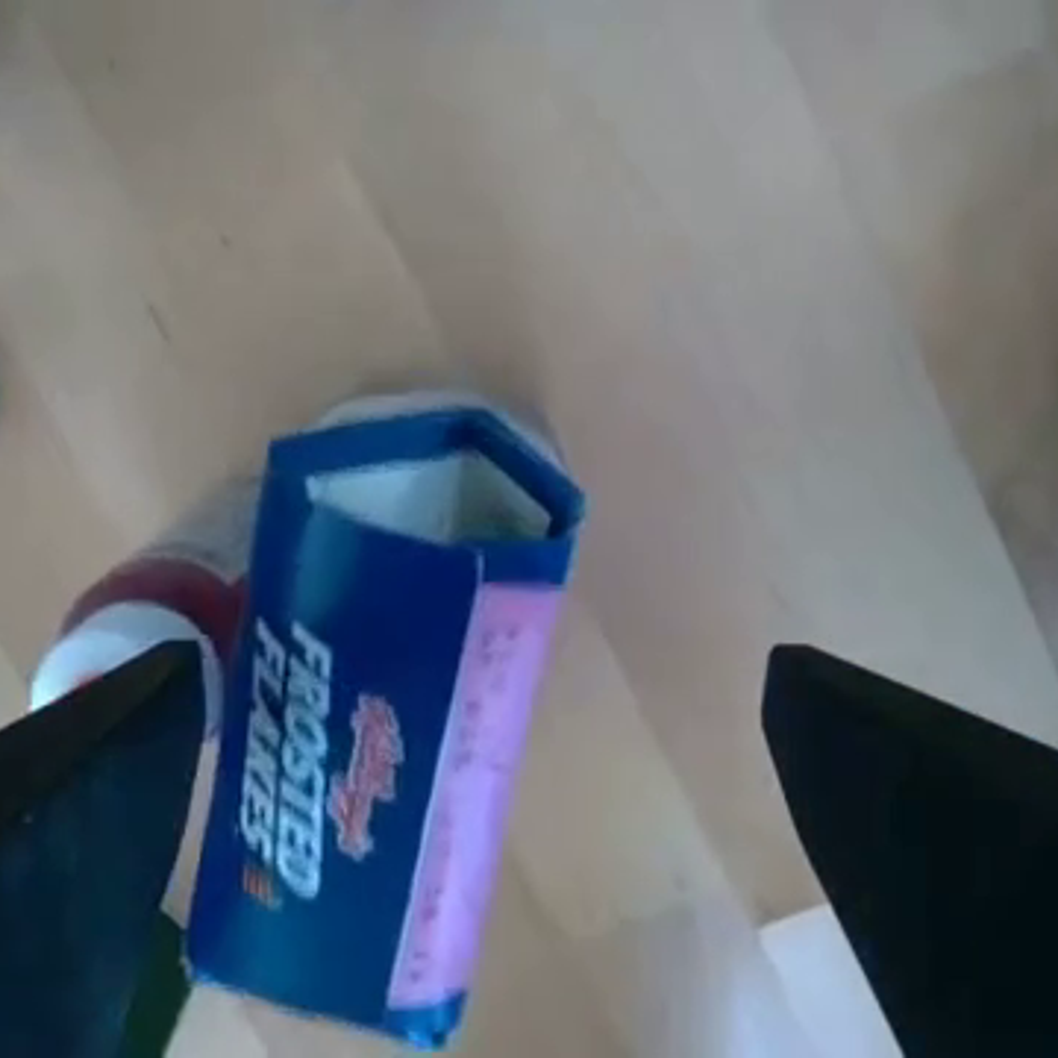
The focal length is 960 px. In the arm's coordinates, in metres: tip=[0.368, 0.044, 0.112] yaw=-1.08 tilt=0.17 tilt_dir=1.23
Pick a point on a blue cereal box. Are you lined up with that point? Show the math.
Blue cereal box: at (418, 501)
Where the gripper would land: (499, 687)
Gap right in the image ≈ -0.009 m
Gap up in the image ≈ 0.021 m
Image right, in the arm's axes = (cos(yaw), sin(yaw)) = (cos(-1.08), sin(-1.08)) = (0.471, -0.882)
Image up, in the arm's axes = (-sin(yaw), cos(yaw)) = (0.882, 0.471)
Move = gap right * image right + gap up * image up = -0.009 * (0.471, -0.882) + 0.021 * (0.882, 0.471) = (0.014, 0.018) m
Target = tip + move = (0.368, 0.044) + (0.014, 0.018) = (0.382, 0.062) m
Distance to move = sqrt(0.014^2 + 0.018^2) = 0.023 m
Lined up (within 0.02 m)? 0.023 >= 0.02, so no
